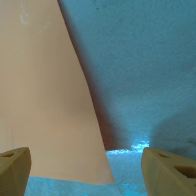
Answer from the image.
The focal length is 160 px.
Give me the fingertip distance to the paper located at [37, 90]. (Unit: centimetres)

7.8 cm

